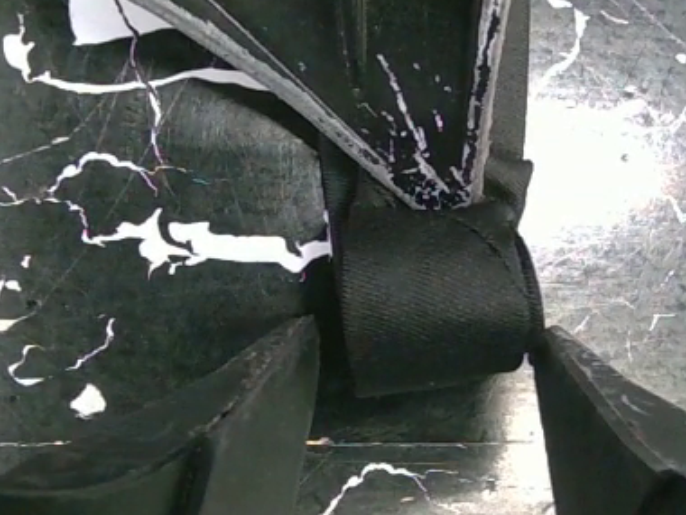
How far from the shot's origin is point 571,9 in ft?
0.503

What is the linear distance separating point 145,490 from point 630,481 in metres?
0.053

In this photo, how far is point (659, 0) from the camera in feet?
0.507

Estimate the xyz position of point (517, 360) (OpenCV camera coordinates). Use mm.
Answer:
(36, 21, 141)

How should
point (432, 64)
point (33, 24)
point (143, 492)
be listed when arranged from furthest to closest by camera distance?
point (33, 24) → point (432, 64) → point (143, 492)

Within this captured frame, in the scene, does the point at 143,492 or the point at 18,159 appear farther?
the point at 18,159

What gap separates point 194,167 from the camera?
0.151 metres

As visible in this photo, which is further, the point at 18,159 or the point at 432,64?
the point at 18,159

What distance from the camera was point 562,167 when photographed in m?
0.156

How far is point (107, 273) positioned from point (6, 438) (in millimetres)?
39

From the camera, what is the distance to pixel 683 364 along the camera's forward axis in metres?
0.162

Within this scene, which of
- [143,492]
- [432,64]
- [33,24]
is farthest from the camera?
[33,24]

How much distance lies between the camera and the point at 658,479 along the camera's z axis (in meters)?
0.071

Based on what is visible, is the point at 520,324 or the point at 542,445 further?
the point at 542,445

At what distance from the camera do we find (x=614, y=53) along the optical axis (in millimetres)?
155

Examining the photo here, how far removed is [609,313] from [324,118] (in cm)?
8.3

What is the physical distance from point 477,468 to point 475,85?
0.089 m

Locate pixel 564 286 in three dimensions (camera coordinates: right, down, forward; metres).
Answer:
(0.051, 0.007, 0.158)

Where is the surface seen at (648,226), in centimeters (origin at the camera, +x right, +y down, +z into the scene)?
(7.2, -0.7, 15.9)

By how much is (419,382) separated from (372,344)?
0.015 meters

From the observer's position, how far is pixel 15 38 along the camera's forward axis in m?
0.147

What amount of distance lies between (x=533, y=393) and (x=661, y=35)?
89 mm

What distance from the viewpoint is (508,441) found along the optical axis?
0.161 metres
